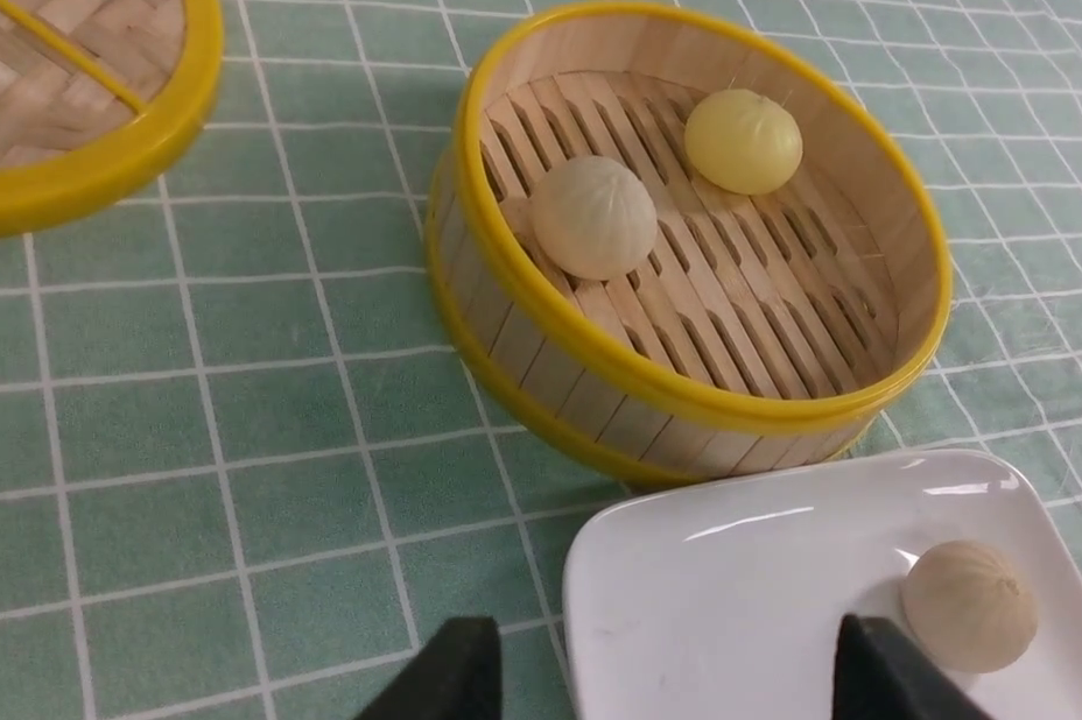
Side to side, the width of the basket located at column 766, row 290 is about 204 mm.
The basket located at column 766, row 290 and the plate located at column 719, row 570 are 135 mm apart.
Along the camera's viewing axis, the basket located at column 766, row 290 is 473 mm out.
